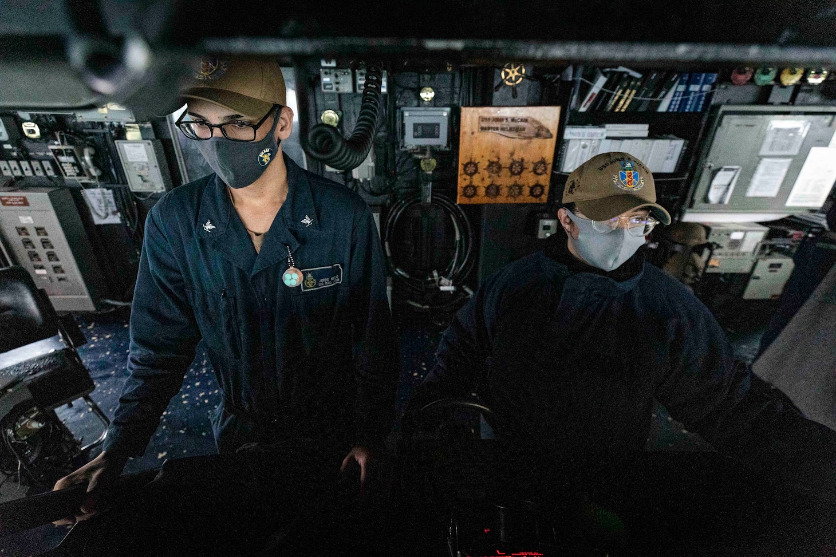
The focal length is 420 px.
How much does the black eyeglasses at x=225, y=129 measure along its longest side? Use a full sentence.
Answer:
The overall length of the black eyeglasses at x=225, y=129 works out to 18.0 cm.
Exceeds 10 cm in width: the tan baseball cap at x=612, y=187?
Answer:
yes
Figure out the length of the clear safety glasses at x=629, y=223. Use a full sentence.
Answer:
The estimate for the length of the clear safety glasses at x=629, y=223 is 16.0 cm.
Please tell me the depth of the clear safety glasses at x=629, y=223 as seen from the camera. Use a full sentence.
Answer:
From the lens, the clear safety glasses at x=629, y=223 is about 81.0 cm away.
